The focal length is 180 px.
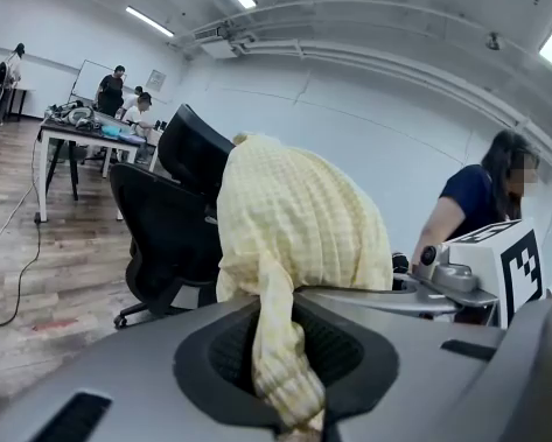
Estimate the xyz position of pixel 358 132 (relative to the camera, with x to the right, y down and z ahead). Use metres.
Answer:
(1.049, -1.114, 1.939)

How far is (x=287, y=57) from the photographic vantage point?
2.337 metres

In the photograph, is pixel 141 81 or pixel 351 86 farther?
pixel 141 81

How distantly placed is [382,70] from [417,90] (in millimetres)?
595

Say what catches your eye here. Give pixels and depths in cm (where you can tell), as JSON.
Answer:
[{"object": "chair", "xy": [168, 243], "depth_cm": 44.1}, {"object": "cloth", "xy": [302, 225]}]

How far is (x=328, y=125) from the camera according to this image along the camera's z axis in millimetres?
2118

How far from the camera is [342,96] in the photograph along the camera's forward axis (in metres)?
1.996

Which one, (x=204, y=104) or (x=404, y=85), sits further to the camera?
(x=204, y=104)

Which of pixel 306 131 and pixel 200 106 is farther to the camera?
pixel 200 106

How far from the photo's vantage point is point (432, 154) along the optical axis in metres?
1.552

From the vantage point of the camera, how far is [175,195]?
0.966 feet

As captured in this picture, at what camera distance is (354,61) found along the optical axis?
152.3 centimetres

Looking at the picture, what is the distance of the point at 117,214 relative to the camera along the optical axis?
136.7 cm

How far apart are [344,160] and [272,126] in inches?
49.63

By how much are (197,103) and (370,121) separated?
12.201ft

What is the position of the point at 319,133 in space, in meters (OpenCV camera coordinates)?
(0.587, -1.188, 2.184)

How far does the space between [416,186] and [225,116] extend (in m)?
3.324

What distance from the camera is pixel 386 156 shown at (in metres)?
1.808
